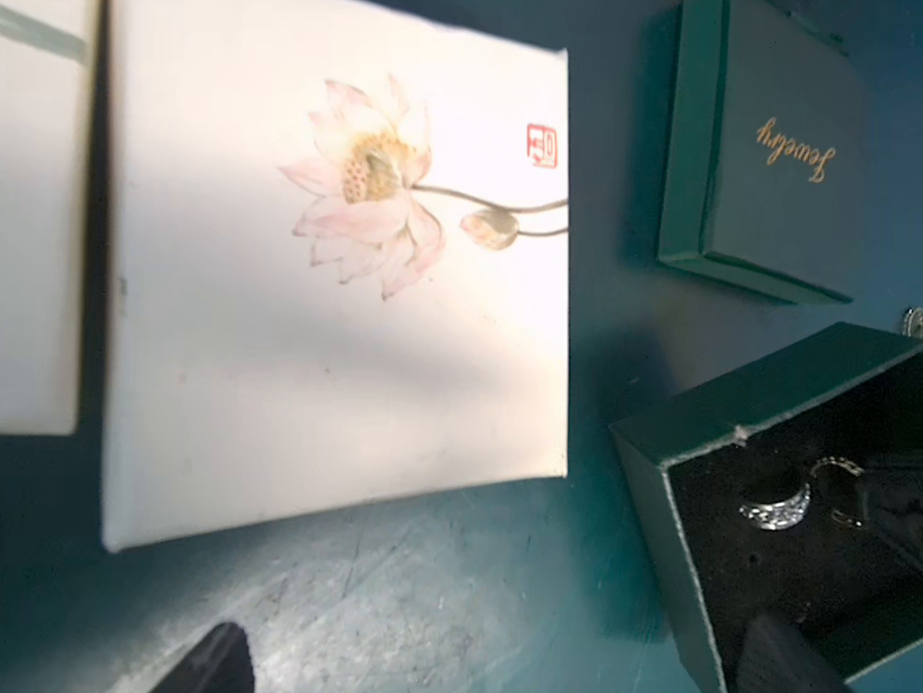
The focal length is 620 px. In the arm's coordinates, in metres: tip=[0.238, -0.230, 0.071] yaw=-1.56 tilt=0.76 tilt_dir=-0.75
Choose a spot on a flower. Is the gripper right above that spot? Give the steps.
Flower: pixel (370, 229)
Spot straight below the gripper: (358, 510)
Error right in the picture ~ -0.011 m
Error up in the picture ~ 0.057 m
Picture right, in the arm's axes = (cos(yaw), sin(yaw)) = (cos(-1.56), sin(-1.56)) = (0.011, -1.000)
Picture up, in the arm's axes = (-sin(yaw), cos(yaw)) = (1.000, 0.011)
Move = error right * picture right + error up * picture up = -0.011 * (0.011, -1.000) + 0.057 * (1.000, 0.011) = (0.057, 0.012) m
New position = tip + move = (0.238, -0.230) + (0.057, 0.012) = (0.295, -0.218) m
Length of the move = sqrt(0.057**2 + 0.012**2) = 0.058 m
Lined up (within 0.02 m)? 0.058 >= 0.02, so no
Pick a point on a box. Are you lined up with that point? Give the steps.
Box: pixel (764, 183)
Spot straight below the gripper: (358, 510)
Error right in the picture ~ 0.122 m
Error up in the picture ~ 0.080 m
Picture right, in the arm's axes = (cos(yaw), sin(yaw)) = (cos(-1.56), sin(-1.56)) = (0.011, -1.000)
Picture up, in the arm's axes = (-sin(yaw), cos(yaw)) = (1.000, 0.011)
Move = error right * picture right + error up * picture up = 0.122 * (0.011, -1.000) + 0.080 * (1.000, 0.011) = (0.081, -0.121) m
New position = tip + move = (0.238, -0.230) + (0.081, -0.121) = (0.319, -0.351) m
Length of the move = sqrt(0.081**2 + (-0.121)**2) = 0.146 m
Lined up (within 0.02 m)? 0.146 >= 0.02, so no
